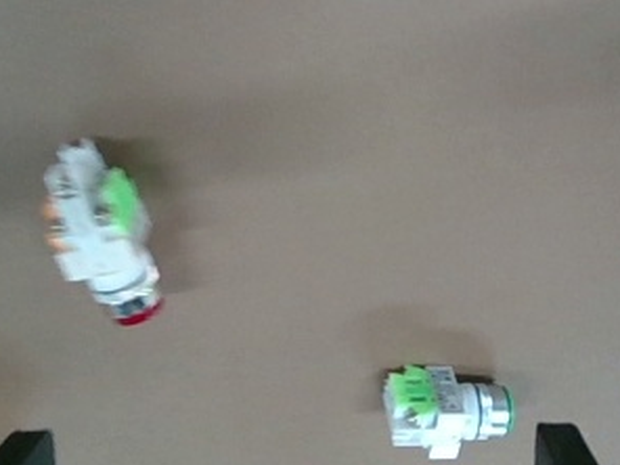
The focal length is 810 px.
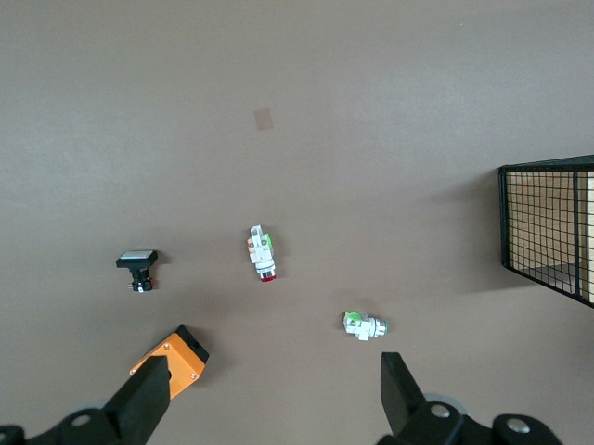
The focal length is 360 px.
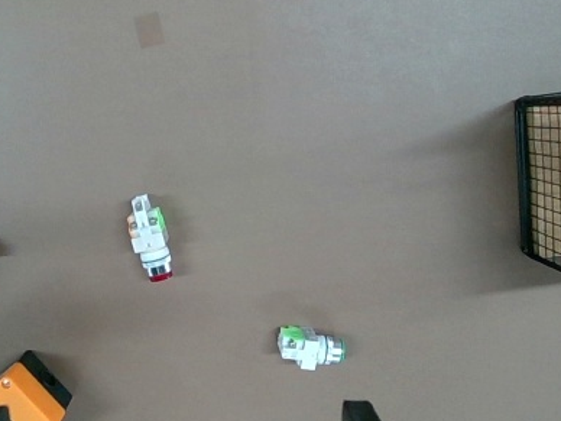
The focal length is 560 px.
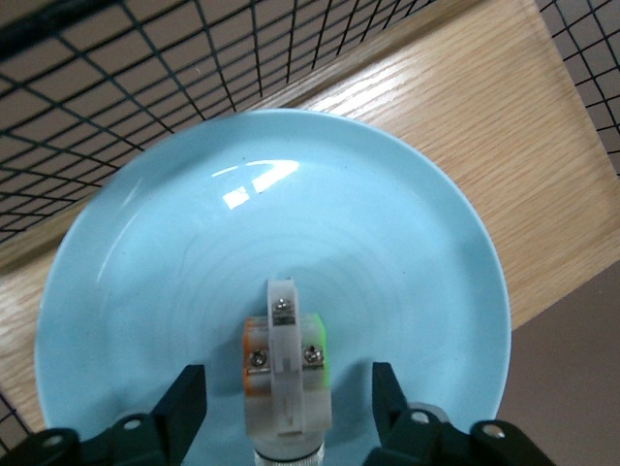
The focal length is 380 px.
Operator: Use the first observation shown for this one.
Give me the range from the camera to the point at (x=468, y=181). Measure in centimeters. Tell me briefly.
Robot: About 37.6 cm from the camera.
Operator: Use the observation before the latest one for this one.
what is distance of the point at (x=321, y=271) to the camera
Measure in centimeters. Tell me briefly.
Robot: 57.5 cm, roughly.
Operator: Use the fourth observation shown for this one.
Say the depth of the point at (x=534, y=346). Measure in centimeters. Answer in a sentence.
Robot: The camera is 36.3 cm from the point at (x=534, y=346).
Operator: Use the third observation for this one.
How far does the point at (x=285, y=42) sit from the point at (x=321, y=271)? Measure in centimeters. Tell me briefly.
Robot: About 22.7 cm apart.
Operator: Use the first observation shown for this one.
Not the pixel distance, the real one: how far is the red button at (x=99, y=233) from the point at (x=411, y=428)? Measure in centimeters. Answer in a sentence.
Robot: The distance is about 17.9 cm.
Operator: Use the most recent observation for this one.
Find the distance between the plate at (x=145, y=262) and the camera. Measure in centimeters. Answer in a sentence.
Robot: It's roughly 15.1 cm from the lens.
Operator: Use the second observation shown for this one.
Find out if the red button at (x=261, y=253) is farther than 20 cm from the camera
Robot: yes
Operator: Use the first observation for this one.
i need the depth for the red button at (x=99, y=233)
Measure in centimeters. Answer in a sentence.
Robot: It's about 34.3 cm away.
